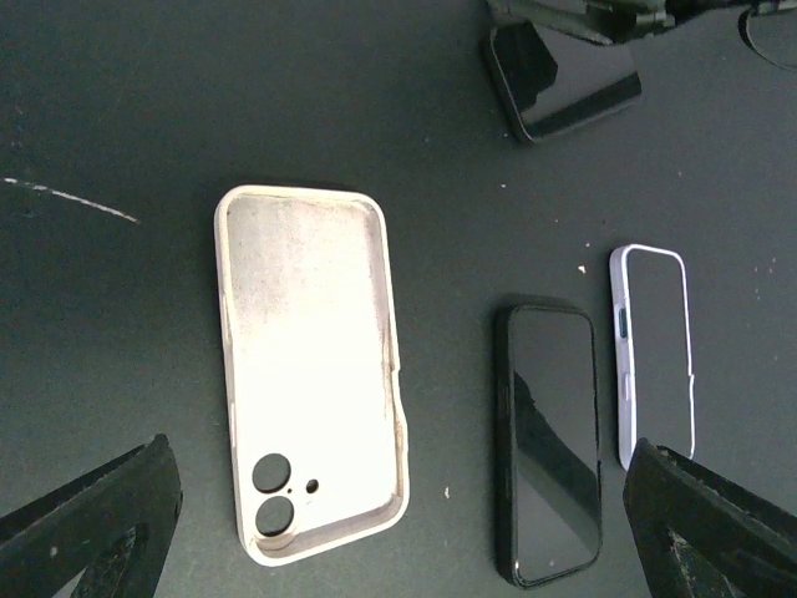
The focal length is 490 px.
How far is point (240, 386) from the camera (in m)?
0.195
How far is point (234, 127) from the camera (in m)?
0.205
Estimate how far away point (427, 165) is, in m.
0.257
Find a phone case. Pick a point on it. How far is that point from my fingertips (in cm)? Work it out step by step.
Where the fingertips would meet: pixel (402, 472), depth ≈ 9.6 cm
Phone case: pixel (305, 292), depth ≈ 21.3 cm
Ahead = object depth - fingertip depth = 21.3 - 9.6 = 11.7 cm
Right of the fingertips ≈ -4.1 cm
Down from the fingertips ≈ -3.8 cm
Straight-line distance = sqrt(ahead^2 + right^2 + down^2) = sqrt(11.7^2 + (-4.1)^2 + (-3.8)^2) = 13.0 cm
